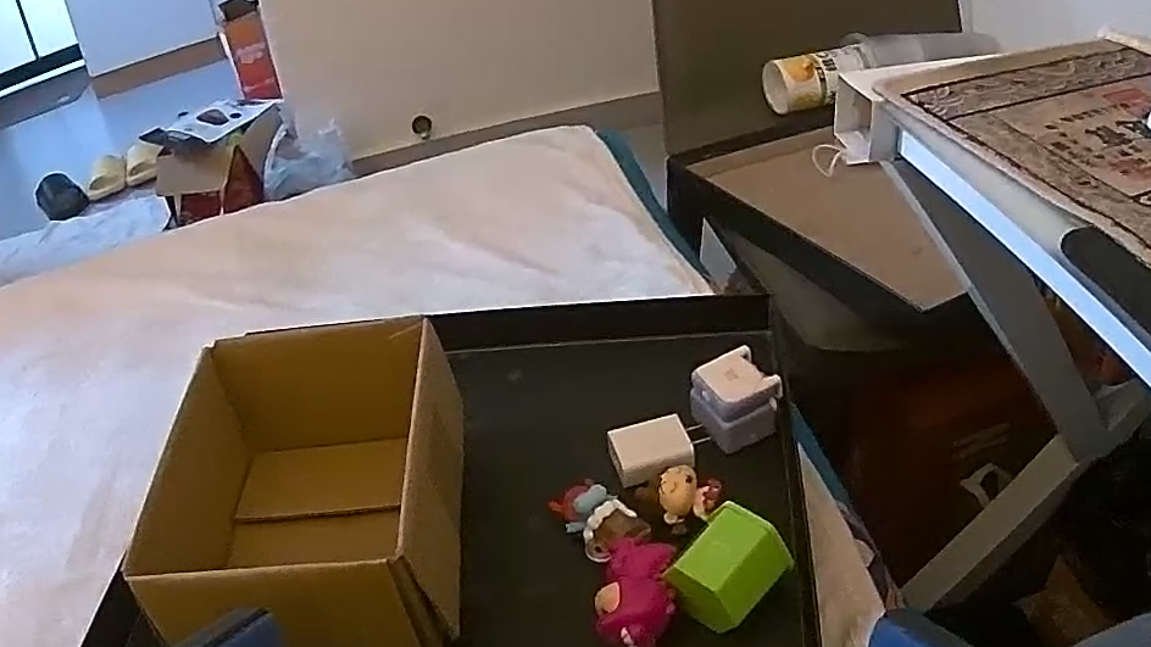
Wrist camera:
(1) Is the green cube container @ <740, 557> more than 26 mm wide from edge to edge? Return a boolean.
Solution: True
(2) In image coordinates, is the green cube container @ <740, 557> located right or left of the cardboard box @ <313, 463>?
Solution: Right.
